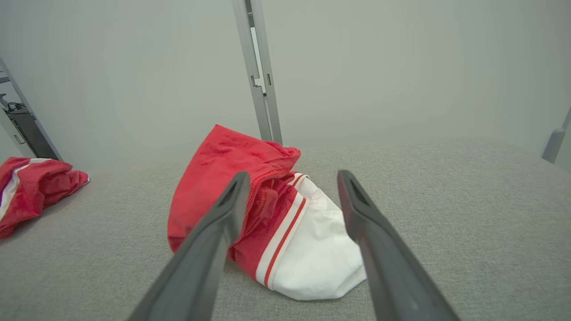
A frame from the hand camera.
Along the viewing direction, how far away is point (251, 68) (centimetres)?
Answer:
About 71 cm
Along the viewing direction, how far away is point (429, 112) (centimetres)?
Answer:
About 70 cm
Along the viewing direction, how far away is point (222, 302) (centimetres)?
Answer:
About 21 cm
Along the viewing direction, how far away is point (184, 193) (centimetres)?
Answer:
About 22 cm
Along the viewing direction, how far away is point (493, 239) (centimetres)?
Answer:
About 23 cm
